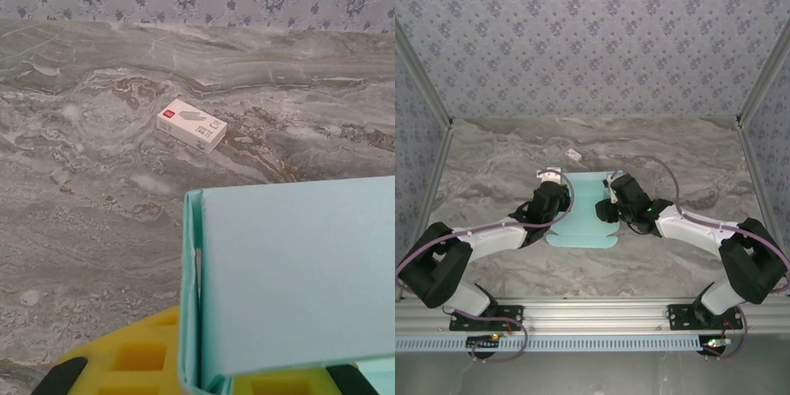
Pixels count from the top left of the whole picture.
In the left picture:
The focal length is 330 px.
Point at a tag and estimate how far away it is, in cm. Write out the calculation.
Position in the image: (193, 125)
Edge pixels: (161, 111), (220, 140)
Span in pixels = sqrt((220 - 161)**2 + (140 - 111)**2) = 66 px
Physical span ~ 5.8 cm
Distance from the camera = focal length * physical span / span in pixels = 330 * 5.8 / 66 = 29.0 cm
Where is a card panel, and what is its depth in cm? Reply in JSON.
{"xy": [331, 268], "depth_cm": 5.4}
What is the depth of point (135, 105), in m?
0.312
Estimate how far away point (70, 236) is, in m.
0.226
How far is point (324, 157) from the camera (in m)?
0.296
